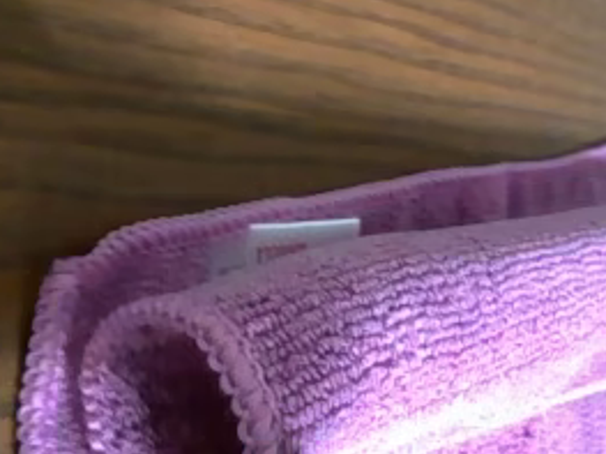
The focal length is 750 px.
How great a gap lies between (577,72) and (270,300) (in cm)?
17.5

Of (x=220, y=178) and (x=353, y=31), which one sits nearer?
(x=220, y=178)

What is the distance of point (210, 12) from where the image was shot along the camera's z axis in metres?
0.129

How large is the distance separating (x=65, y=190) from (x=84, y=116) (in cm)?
1.2

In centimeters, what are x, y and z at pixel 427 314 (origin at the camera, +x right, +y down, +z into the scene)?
(2.0, 1.5, 12.7)

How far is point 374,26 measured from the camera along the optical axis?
16.4cm

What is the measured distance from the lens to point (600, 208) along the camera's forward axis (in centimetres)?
21.4

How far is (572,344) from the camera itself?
0.174 meters

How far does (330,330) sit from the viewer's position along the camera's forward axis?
0.109 meters

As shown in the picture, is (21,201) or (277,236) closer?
(21,201)

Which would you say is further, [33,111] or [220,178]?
[220,178]

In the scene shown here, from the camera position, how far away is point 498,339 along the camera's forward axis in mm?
145

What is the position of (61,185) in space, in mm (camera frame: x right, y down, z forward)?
(-37, -6, 111)

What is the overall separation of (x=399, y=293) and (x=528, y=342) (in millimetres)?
45

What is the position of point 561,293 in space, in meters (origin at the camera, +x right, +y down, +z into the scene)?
(0.055, 0.014, 0.166)

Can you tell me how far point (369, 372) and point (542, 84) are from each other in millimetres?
143

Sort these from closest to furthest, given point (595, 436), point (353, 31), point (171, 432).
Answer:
point (171, 432), point (353, 31), point (595, 436)

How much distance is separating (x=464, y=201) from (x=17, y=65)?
0.380ft

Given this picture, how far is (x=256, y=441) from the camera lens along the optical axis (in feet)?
0.288

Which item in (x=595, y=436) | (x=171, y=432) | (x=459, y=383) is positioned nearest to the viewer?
(x=171, y=432)

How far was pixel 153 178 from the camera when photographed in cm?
12.4

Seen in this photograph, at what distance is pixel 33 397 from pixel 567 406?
0.557 ft

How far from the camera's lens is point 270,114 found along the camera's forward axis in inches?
5.63
